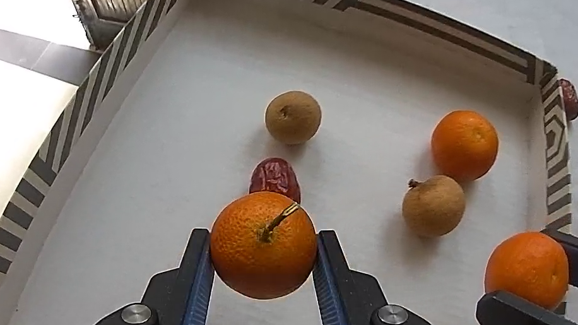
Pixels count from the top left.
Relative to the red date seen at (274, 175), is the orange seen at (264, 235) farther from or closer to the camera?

Closer

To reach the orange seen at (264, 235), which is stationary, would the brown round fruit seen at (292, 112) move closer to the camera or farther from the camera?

Closer

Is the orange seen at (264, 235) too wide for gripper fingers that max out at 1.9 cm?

Yep

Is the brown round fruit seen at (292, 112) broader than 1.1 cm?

Yep

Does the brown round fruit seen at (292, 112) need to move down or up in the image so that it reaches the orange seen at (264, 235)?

Down

